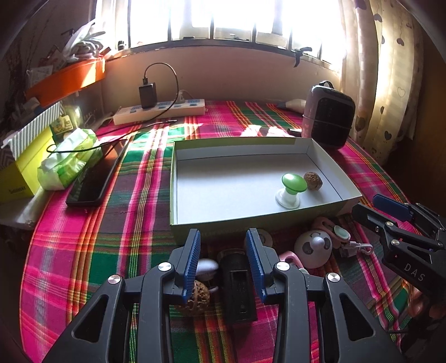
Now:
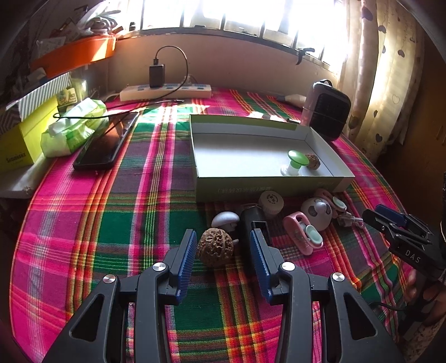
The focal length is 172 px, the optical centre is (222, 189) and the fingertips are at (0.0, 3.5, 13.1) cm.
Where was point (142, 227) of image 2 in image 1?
[126, 270]
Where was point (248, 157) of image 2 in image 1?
[239, 185]
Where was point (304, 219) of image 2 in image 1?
[296, 261]
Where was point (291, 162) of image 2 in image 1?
[287, 189]
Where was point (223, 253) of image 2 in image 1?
[195, 306]
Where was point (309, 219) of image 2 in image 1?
[302, 260]
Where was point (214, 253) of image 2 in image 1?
[187, 307]
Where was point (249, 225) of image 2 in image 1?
[227, 275]
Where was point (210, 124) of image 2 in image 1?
[197, 150]
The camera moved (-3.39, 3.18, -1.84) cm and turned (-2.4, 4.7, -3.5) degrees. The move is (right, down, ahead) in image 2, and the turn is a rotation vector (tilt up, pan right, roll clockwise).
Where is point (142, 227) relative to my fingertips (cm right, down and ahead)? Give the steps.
In image 1: (126, 270)
Lens distortion: too large to triangulate
Depth by eye ≈ 15.0 cm
Right of the camera ≈ -7.7 cm
Down from the camera ≈ 3.6 cm
From the fingertips = (right, down, depth) − fingertips = (-7.7, 3.6, 15.0) − (0.0, 3.5, 13.1) = (-7.7, 0.1, 1.9) cm
Is that point where the fingertips would close? no
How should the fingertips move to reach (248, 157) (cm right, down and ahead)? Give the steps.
In image 1: (239, 185)
Lens distortion: small
Corrected for the turn = (239, 185) rotated by (2.4, -4.7, 3.5) degrees = (225, 178)
Disparity in x = 225 − 248 = -23 px
Pixels from centre = 225 − 222 = 3 px
Depth = (focal length × move right − pixels from centre × move ahead) ÷ disparity = (172 × (-3.39) − 3 × (-1.84)) ÷ (-23) = (-583.08 − (-5.52)) ÷ (-23) = -577.56 ÷ (-23) = 25.1 cm
Right of the camera = (x − centre x) × depth ÷ focal length = (248 − 222) × 25.1 ÷ 172 = 3.8 cm
Down from the camera = (y − centre y) × depth ÷ focal length = (157 − 189) × 25.1 ÷ 172 = -4.7 cm
From the fingertips = (right, down, depth) − fingertips = (3.8, -4.7, 25.1) − (0.0, 3.5, 13.1) = (3.8, -8.2, 12.0) cm
Is that point where the fingertips would close? no
